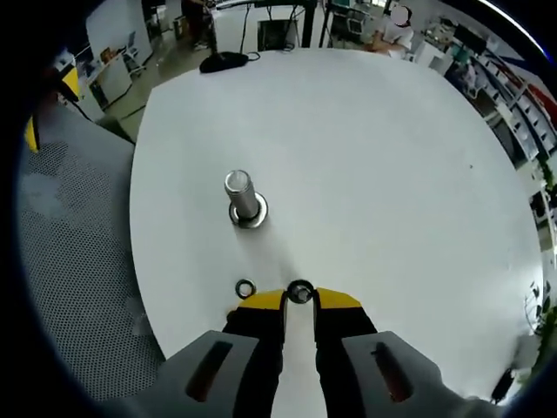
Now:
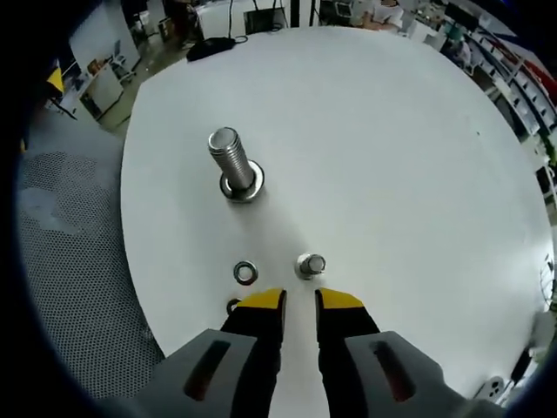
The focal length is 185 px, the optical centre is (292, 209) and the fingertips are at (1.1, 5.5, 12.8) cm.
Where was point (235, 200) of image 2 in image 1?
[241, 227]
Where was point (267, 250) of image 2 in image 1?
[266, 272]
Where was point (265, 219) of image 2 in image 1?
[267, 246]
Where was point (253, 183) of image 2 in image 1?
[258, 214]
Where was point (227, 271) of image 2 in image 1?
[228, 286]
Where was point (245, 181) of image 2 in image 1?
[251, 212]
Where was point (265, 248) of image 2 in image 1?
[264, 270]
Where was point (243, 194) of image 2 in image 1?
[248, 223]
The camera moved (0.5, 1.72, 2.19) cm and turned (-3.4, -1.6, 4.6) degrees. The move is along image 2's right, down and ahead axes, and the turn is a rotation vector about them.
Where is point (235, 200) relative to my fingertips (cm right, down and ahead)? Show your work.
Same point in image 1: (241, 227)
Lens distortion: small
Corrected for the turn = (241, 227) rotated by (3.4, 1.6, -4.6) degrees = (248, 220)
Disparity in y = 220 - 200 = 20 px
Pixels from centre = 220 - 209 = 11 px
Depth = (focal length × move down - pixels from centre × move ahead) / disparity = (185 × 1.72 - 11 × 2.19) / 20 = (318.2 - 24.09) / 20 = 294.11 / 20 = 14.7 cm
Right of the camera ≈ -4.7 cm
Down from the camera ≈ -0.7 cm
Offset = (right, down, depth) - fingertips = (-4.7, -0.7, 14.7) - (1.1, 5.5, 12.8) = (-5.8, -6.2, 1.9) cm
Is that point where the fingertips would close? no
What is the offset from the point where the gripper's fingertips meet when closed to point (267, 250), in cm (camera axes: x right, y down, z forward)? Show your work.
Same point in image 1: (266, 272)
Lens distortion: too large to triangulate
Depth ≈ 14.4 cm
Right of the camera = (x - centre x) × depth / focal length = (267 - 292) × 14.4 / 185 = -1.9 cm
Down from the camera = (y - centre y) × depth / focal length = (250 - 209) × 14.4 / 185 = 3.2 cm
Offset = (right, down, depth) - fingertips = (-1.9, 3.2, 14.4) - (1.1, 5.5, 12.8) = (-3.0, -2.3, 1.6) cm
Is that point where the fingertips would close? no
